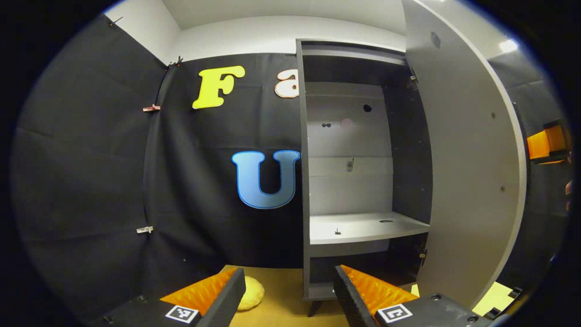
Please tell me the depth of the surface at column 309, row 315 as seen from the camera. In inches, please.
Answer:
~16.0 inches.
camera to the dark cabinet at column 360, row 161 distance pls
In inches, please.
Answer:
~26.7 inches.
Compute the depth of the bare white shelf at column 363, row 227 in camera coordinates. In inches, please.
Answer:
~18.6 inches.
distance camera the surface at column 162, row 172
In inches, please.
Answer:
~31.8 inches.
